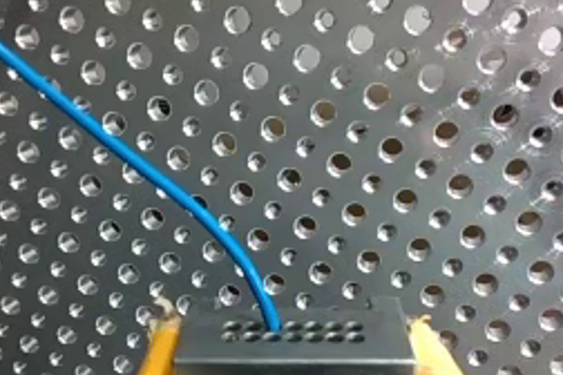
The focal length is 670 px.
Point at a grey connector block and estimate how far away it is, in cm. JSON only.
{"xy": [322, 367], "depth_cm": 11.3}
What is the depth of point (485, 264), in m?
0.255
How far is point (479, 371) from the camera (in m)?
0.271
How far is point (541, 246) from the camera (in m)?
0.249
